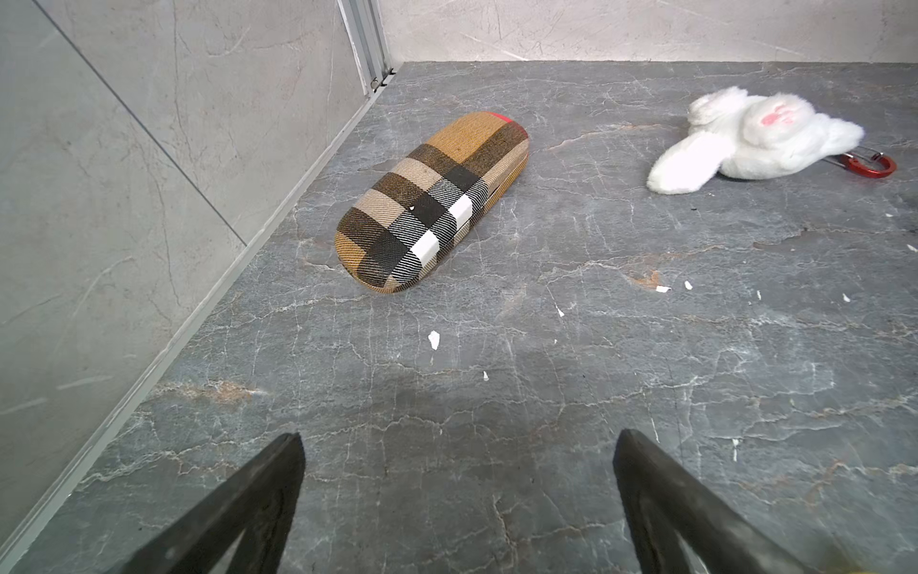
Judging by the image, how wide do you think the plaid case near (403, 226) is?

I'd put it at 6.2 centimeters.

What depth would a depth sensor at the camera report for the plaid case near (403, 226)?

18.3 centimeters, roughly.

What's the camera depth reading for the white plush rabbit near (753, 136)?

The white plush rabbit near (753, 136) sits about 19.1 centimeters away.

